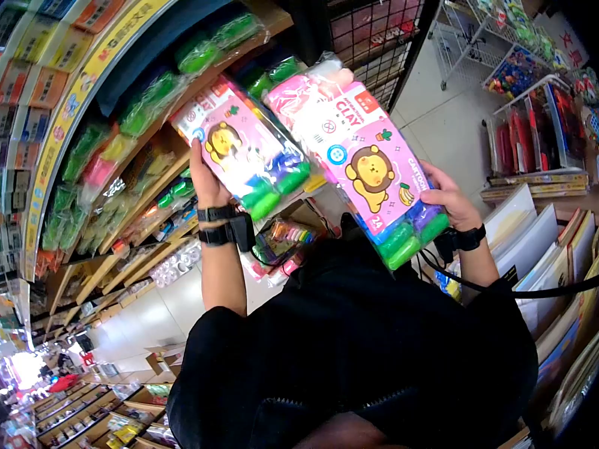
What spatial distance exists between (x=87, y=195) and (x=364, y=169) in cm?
49.0

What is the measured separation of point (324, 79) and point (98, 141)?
35.1cm

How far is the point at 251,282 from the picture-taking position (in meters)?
0.90

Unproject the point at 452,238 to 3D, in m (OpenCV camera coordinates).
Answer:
(0.270, 0.026, 0.342)

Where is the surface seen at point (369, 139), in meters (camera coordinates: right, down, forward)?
(0.095, -0.112, 0.284)

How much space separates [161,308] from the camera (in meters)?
2.04

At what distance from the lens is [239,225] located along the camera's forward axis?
14.82 inches

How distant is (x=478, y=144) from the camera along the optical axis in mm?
1280

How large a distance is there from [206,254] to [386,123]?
1.171ft

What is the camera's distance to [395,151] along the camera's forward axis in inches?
11.26

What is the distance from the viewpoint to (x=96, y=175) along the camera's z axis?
285 millimetres

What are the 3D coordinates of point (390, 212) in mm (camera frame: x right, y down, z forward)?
(126, -16, 302)

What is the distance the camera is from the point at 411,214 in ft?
1.00

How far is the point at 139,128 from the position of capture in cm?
26.7

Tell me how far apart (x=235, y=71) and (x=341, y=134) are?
0.30m

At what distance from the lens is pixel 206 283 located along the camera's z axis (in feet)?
1.25

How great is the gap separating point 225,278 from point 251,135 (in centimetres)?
24.6

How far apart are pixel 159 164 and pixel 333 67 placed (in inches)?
16.48
